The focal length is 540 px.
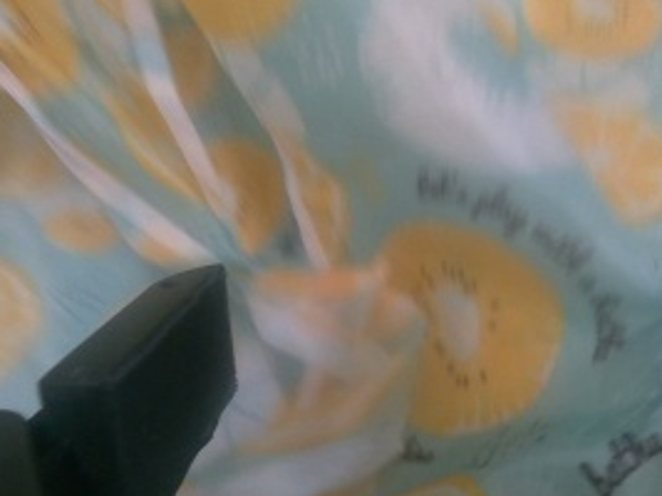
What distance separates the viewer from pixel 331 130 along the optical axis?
0.156 metres

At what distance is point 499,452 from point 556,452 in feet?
0.046

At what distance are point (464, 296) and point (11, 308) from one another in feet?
0.475

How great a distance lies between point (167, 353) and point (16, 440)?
1.9 cm

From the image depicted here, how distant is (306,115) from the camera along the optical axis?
159mm

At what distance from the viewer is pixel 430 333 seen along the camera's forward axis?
14.1cm

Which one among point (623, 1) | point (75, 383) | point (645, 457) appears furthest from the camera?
point (623, 1)

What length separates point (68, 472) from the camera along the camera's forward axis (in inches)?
2.66

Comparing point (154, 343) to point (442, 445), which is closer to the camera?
point (154, 343)

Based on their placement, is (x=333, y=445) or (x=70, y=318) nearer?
(x=333, y=445)

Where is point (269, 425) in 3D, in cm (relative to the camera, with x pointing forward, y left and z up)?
(15.2, 1.7, -4.9)

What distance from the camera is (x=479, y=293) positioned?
0.143 m

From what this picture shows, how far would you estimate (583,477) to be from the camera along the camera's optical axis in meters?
0.124

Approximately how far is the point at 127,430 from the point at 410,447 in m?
0.084

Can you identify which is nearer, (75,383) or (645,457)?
(75,383)

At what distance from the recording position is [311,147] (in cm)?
15.5

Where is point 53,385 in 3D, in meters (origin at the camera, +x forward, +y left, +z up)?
(0.065, 0.031, -0.016)

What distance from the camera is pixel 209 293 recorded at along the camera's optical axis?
0.290 ft

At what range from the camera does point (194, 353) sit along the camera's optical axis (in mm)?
84

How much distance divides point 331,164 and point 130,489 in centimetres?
10.2

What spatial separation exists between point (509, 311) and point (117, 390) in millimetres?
103

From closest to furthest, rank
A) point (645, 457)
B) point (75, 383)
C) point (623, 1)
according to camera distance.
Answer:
1. point (75, 383)
2. point (645, 457)
3. point (623, 1)

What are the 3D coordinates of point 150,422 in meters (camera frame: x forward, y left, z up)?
(0.073, 0.023, -0.023)
